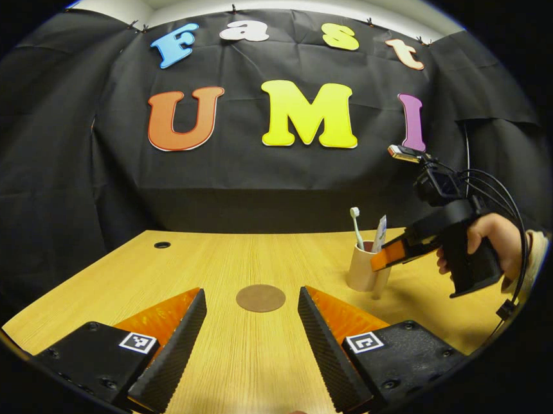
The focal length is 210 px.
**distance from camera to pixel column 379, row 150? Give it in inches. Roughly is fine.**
27 in

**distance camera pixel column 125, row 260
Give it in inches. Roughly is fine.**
15 in

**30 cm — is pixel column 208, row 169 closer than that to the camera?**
nope

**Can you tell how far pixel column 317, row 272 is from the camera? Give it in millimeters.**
432 mm

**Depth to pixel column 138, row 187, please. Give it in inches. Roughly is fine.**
23 in

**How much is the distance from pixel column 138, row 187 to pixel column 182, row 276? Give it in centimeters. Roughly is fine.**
43 cm

